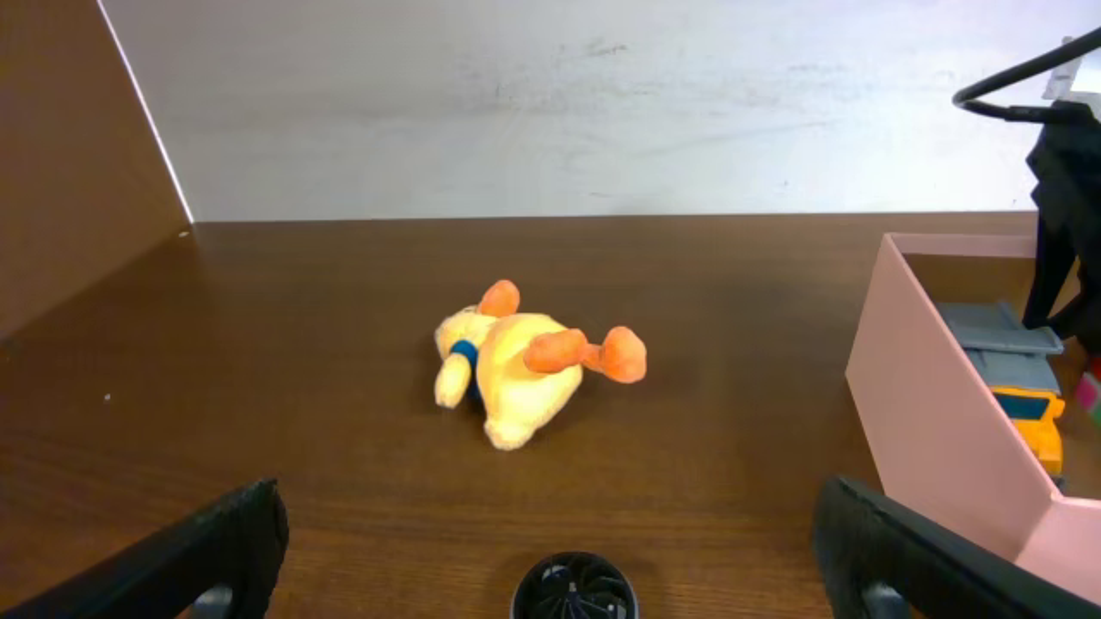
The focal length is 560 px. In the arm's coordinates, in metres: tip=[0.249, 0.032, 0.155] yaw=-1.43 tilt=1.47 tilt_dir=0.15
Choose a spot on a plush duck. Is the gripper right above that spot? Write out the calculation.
Plush duck: at (513, 355)
Going straight down, the gripper lands: below the image
Offset right in the image ~ -0.030 m
Offset up in the image ~ 0.194 m
Image right, in the arm's axes = (cos(yaw), sin(yaw)) = (cos(-1.43), sin(-1.43)) = (0.140, -0.990)
Image up, in the arm's axes = (-sin(yaw), cos(yaw)) = (0.990, 0.140)
Move = offset right * image right + offset up * image up = -0.030 * (0.140, -0.990) + 0.194 * (0.990, 0.140) = (0.188, 0.057) m
New position = tip + move = (0.249, 0.032) + (0.188, 0.057) = (0.437, 0.089) m
Length of the move = sqrt(0.188**2 + 0.057**2) = 0.196 m
Lined up (within 0.02 m)? 0.196 >= 0.02, so no
